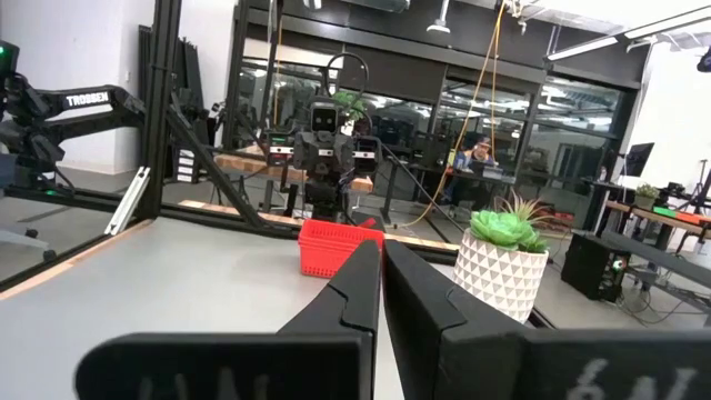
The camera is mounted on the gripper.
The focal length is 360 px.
The distance from the camera to the surface at (599, 91) is 4.35 metres.
Going straight from the surface at (240, 181) to the surface at (212, 92) covers 2.35 metres.
Between the surface at (694, 311) and the surface at (212, 92), the one that comes first in depth is the surface at (694, 311).
The surface at (84, 348) sits 0.35 metres from the camera.
Of the surface at (458, 122) and the surface at (240, 181), the shallower in depth is the surface at (240, 181).
The camera is separated from the surface at (424, 165) by 4.00 metres.
